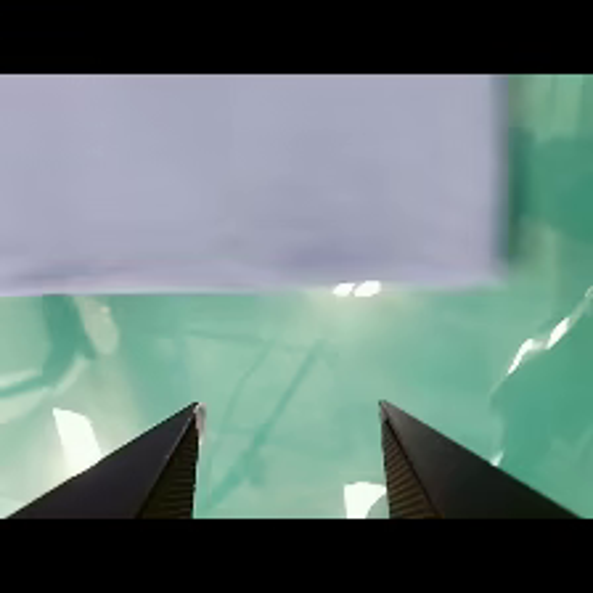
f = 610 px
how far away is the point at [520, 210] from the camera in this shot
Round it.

The depth is 9 inches.

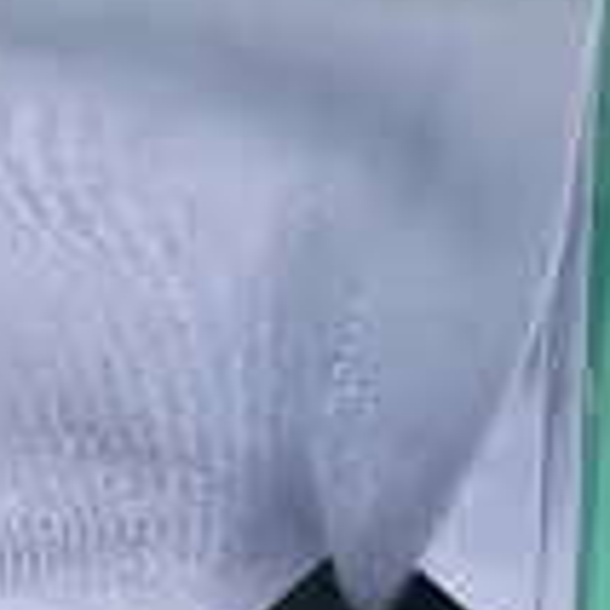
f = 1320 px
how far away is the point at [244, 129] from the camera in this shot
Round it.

The depth is 8 inches.

